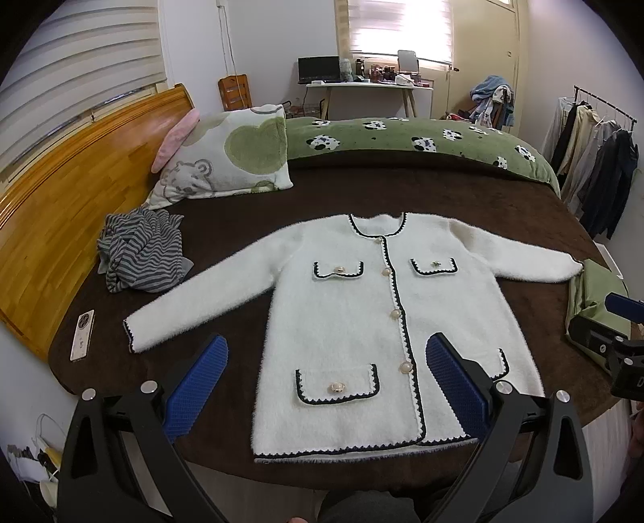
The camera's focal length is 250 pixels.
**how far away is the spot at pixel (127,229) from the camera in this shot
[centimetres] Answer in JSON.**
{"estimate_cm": 58.4}

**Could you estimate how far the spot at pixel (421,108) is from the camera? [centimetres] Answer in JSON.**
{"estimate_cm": 192.2}

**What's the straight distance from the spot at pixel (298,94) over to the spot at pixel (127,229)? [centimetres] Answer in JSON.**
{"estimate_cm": 205.9}

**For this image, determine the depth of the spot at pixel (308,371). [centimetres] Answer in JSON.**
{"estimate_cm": 37.8}

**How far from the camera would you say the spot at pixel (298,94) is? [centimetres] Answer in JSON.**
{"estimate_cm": 192.8}

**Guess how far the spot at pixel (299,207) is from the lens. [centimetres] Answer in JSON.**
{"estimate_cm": 75.2}

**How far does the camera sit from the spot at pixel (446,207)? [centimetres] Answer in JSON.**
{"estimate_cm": 71.7}

